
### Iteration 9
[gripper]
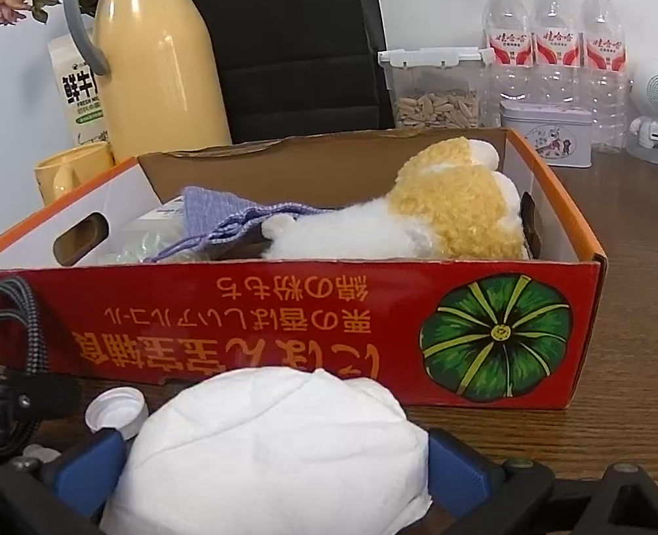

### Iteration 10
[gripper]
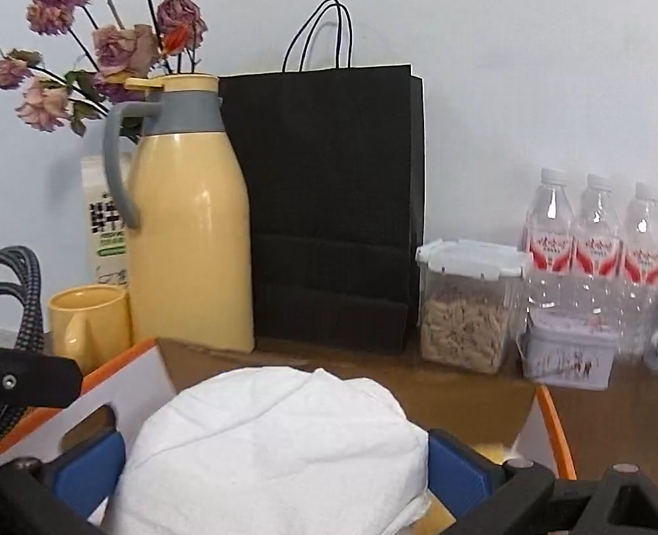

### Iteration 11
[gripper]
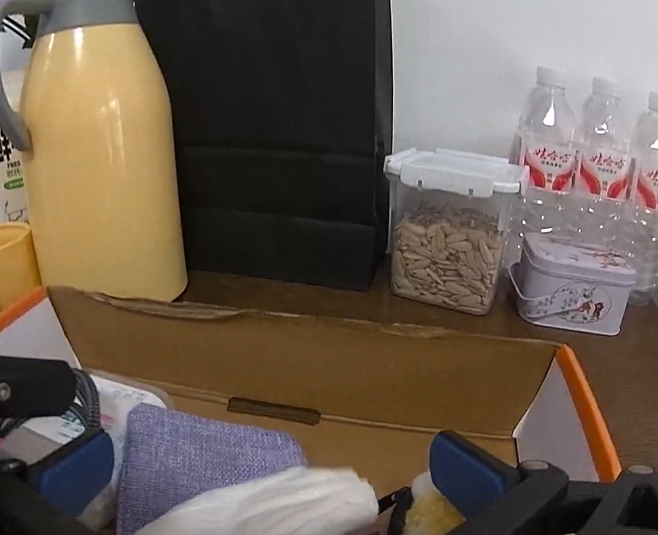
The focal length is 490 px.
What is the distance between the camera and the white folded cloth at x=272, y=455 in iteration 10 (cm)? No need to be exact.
Roughly 11 cm from the viewpoint.
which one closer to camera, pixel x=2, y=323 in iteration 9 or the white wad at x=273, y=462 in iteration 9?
The white wad at x=273, y=462 in iteration 9 is closest.
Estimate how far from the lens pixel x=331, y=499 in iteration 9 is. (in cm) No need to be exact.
Close to 11 cm.
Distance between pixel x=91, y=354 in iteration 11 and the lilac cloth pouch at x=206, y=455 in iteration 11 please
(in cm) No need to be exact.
approx 14 cm
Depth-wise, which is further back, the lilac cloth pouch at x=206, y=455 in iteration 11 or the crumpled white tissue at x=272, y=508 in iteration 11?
It would be the lilac cloth pouch.
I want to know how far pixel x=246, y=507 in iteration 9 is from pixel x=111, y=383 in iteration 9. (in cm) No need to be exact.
Around 17 cm.
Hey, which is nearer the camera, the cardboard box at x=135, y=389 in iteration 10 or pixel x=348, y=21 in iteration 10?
Going with the cardboard box at x=135, y=389 in iteration 10.
